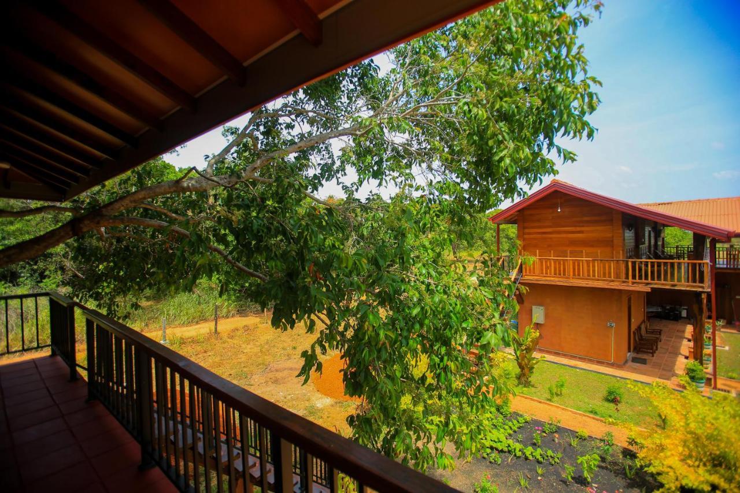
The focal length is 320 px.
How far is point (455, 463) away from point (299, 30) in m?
5.25

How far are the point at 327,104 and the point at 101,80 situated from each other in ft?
9.87

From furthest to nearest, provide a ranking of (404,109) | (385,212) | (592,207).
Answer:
(592,207), (404,109), (385,212)

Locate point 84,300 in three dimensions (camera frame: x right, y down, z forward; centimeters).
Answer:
(-345, 65, 387)

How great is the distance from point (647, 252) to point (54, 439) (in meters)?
12.5

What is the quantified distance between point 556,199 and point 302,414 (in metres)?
7.84

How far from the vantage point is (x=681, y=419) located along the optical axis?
131 cm

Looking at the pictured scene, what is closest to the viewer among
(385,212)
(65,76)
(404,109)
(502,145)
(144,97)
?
(65,76)

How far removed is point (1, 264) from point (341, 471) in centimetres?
293

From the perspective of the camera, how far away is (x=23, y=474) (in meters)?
1.76

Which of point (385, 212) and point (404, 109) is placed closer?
point (385, 212)

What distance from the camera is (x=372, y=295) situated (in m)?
2.41

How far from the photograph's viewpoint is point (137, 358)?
5.54 ft

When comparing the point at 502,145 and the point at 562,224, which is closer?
the point at 502,145

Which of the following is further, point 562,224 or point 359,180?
point 562,224

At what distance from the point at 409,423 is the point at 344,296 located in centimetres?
117

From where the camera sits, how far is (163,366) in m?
1.52

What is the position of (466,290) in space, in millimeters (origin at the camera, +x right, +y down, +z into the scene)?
(785, 358, 2605)

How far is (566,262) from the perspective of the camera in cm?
789

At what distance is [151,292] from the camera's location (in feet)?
15.5

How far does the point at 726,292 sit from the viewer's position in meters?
1.04

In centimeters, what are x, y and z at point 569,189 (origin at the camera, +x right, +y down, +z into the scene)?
(470, -134, 755)

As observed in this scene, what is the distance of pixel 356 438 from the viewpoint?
2568 mm
